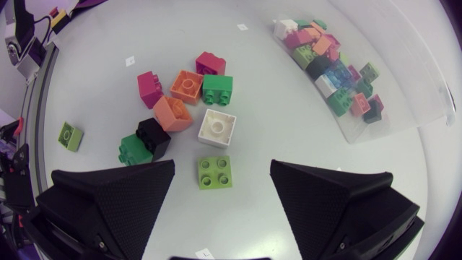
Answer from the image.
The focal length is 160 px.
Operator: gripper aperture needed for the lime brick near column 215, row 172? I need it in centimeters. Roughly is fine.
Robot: 3 cm
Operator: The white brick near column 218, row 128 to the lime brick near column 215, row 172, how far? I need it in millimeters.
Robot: 46 mm
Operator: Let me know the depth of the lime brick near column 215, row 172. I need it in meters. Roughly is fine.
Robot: 0.15 m
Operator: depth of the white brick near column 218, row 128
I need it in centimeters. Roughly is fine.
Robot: 17 cm
